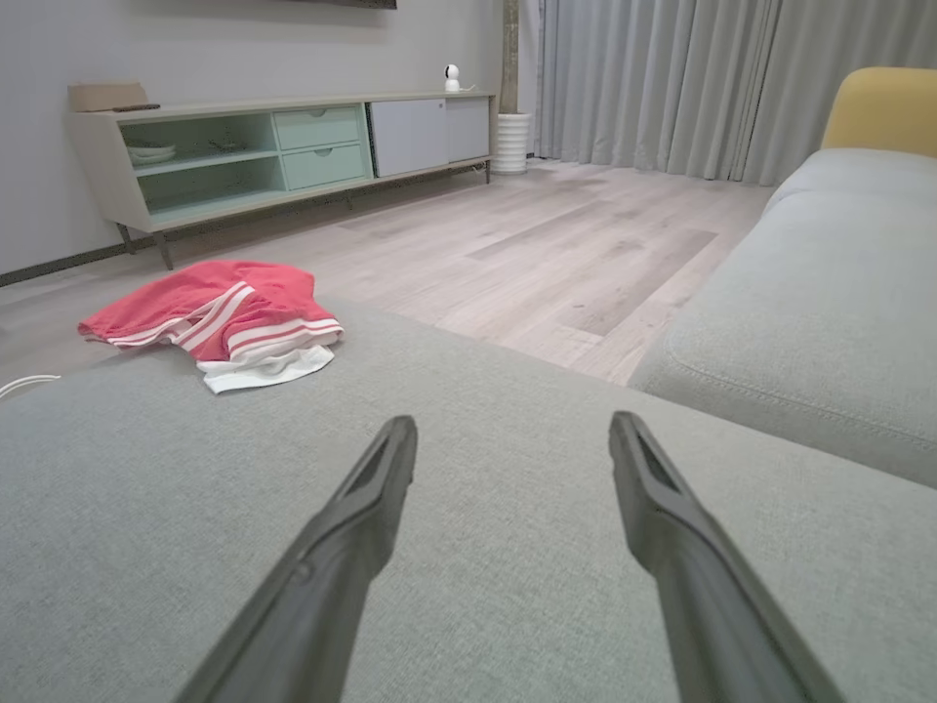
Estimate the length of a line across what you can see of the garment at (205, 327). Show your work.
Real size ≈ 21.1 cm
Opposite edges: (108, 343), (324, 309)
Size in pixels = √((324 − 108)² + (343 − 309)²) = 219 px
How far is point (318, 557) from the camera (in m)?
0.071
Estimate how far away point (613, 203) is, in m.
2.603
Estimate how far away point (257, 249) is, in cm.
190.2
